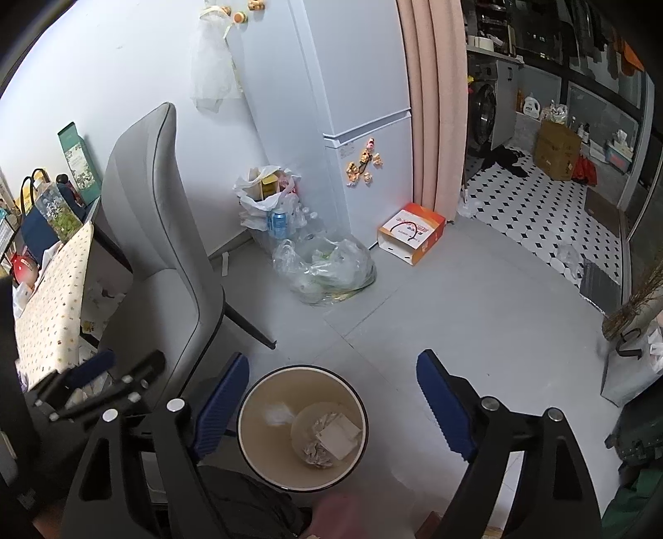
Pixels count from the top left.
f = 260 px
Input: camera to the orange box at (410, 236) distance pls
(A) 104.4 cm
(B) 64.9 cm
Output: (A) 104.4 cm
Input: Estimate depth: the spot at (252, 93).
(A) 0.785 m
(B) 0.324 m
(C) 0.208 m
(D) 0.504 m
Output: (A) 0.785 m
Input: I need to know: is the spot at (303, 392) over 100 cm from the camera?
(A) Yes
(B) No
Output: (B) No
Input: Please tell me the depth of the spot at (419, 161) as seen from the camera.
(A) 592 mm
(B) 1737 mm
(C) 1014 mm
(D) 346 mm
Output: (C) 1014 mm
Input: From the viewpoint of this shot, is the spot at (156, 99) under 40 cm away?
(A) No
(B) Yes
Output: (A) No
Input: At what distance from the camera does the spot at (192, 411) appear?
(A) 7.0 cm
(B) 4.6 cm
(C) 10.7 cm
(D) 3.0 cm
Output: (A) 7.0 cm
